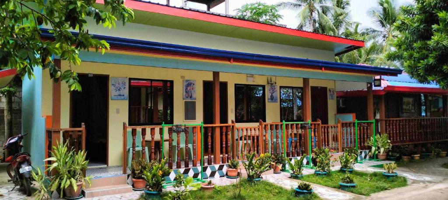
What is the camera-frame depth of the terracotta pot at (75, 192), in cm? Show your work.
Opposite edges: (64, 190), (81, 190)
Actual span across the view ~ 30.3 cm
Span in the image = 81 - 64 = 17 px
Focal length ~ 330 px
Depth = focal length * actual span / span in the image = 330 * 30.3 / 17 = 588.2 cm
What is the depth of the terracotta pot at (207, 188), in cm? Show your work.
Opposite edges: (201, 187), (214, 187)
Actual span across the view ~ 25.8 cm
Span in the image = 214 - 201 = 13 px
Depth = focal length * actual span / span in the image = 330 * 25.8 / 13 = 654.9 cm
